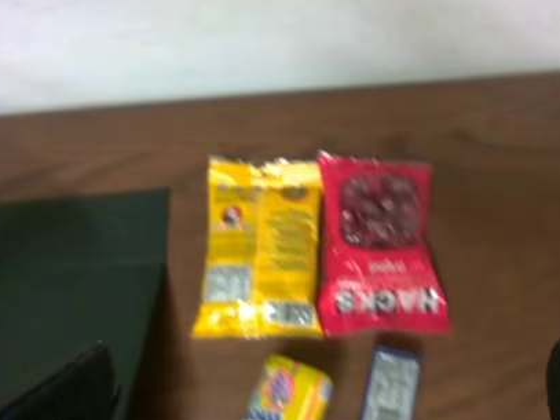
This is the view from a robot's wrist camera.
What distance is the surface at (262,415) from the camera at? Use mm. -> It's roughly 322 mm from the lens.
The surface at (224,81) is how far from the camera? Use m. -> Depth: 0.518 m.
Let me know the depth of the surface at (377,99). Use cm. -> The surface at (377,99) sits about 48.5 cm away.
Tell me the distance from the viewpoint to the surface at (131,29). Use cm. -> I'd say 45.5 cm.
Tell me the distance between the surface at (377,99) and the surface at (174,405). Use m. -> 0.362 m or so.
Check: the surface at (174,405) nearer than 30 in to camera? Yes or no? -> Yes
